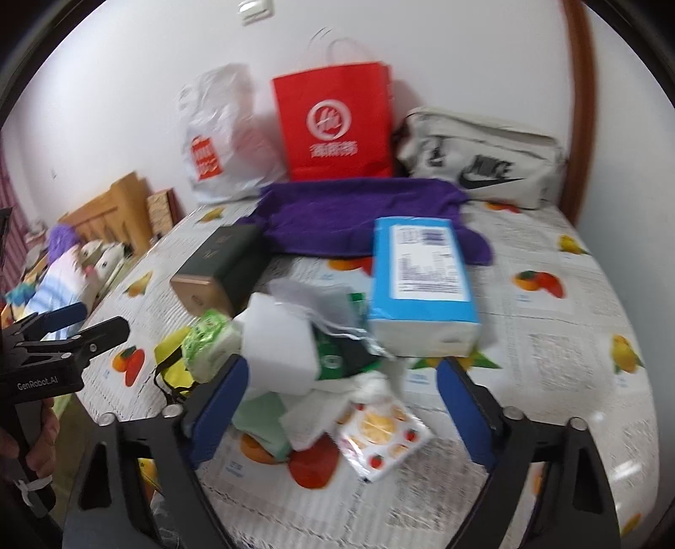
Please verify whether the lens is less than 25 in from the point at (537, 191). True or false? True.
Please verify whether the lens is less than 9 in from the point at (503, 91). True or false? False.
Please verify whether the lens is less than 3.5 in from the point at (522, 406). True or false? False.
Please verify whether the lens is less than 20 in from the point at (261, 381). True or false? True.
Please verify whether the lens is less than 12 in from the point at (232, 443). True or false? True.
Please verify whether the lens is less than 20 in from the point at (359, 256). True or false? True.
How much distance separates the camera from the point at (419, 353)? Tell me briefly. Its depth is about 8.7 in.
